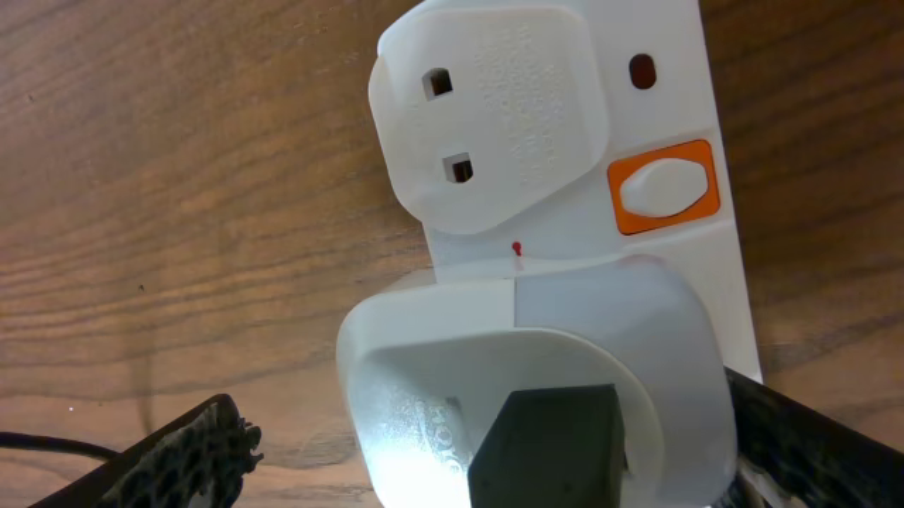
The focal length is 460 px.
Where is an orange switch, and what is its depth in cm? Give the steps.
Location: (695, 153)
Edge pixels: (611, 199), (714, 176)
Size in the image = sqrt((714 - 611)**2 + (199 - 176)**2) = 106 px
Real size ~ 2.2 cm
Distance = focal length * real size / size in the image = 460 * 2.2 / 106 = 9.5 cm
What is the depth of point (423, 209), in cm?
10.5
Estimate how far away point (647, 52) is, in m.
0.09
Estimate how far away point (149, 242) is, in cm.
17.2
